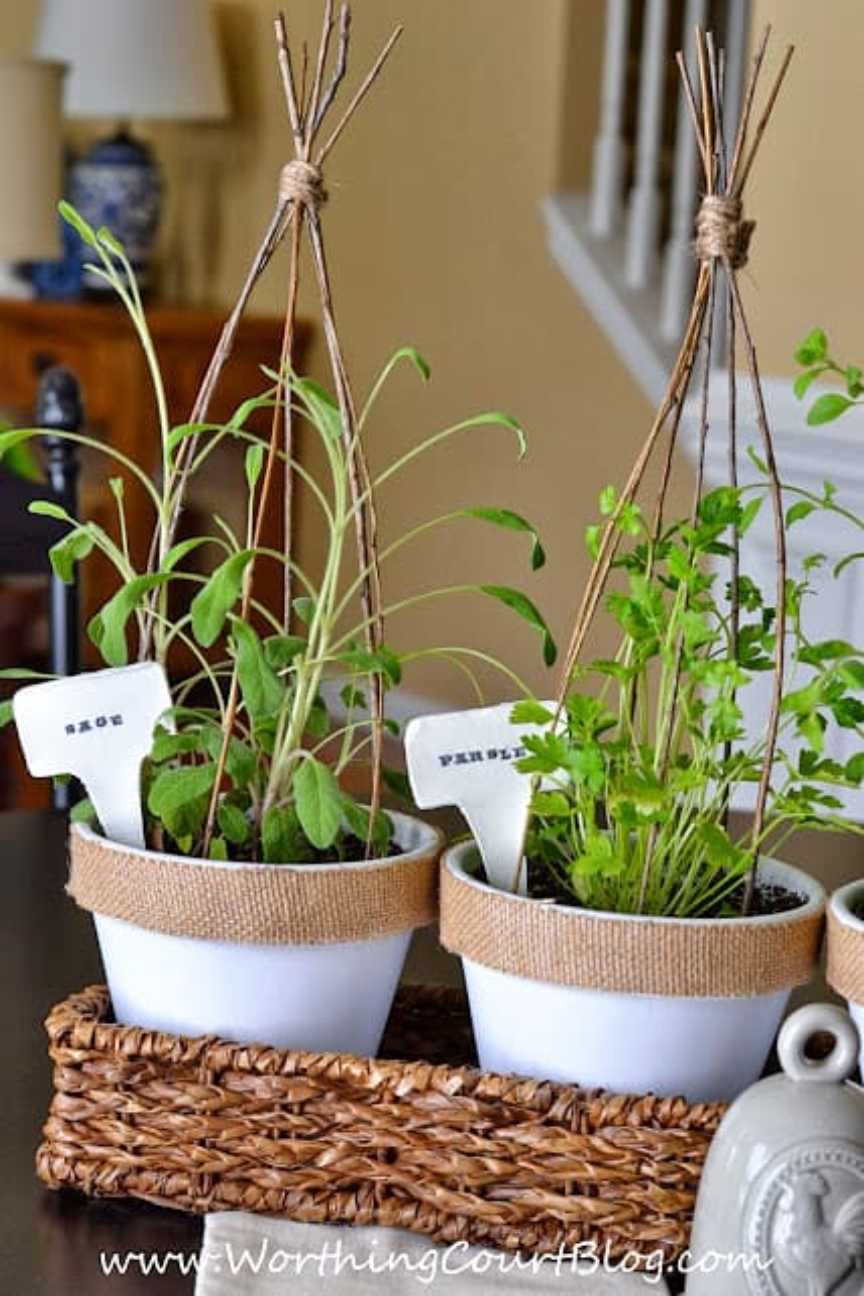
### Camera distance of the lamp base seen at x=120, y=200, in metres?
4.968 metres

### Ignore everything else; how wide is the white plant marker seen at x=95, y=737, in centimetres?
6.5 centimetres

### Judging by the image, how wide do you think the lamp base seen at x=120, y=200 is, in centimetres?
13.9 centimetres

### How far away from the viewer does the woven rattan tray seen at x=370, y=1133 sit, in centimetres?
124.9 centimetres

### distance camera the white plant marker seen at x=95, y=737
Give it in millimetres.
1309 millimetres

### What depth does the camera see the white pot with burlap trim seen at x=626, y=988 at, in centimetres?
122.2 centimetres

